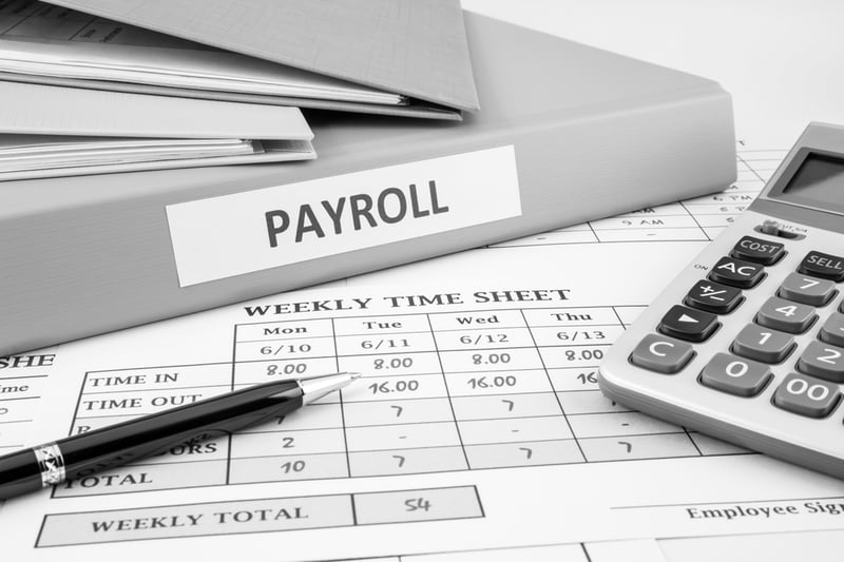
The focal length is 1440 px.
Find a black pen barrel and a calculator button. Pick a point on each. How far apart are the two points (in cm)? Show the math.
Black pen barrel: pixel (176, 426), depth ~ 29.8 cm
Calculator button: pixel (735, 375), depth ~ 30.0 cm
Gap in the image plane ~ 11.7 cm
Depth gap = 30.0 - 29.8 = 0.2 cm
Straight-line distance = sqrt(gap in the image plane**2 + depth gap**2) = sqrt(11.7**2 + 0.2**2) = 11.7 cm
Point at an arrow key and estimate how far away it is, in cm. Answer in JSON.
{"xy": [688, 324], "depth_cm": 31.6}
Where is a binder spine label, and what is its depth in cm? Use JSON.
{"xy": [341, 214], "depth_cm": 36.0}
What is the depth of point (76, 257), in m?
0.33
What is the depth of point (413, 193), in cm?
36.6
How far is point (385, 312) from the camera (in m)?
0.35
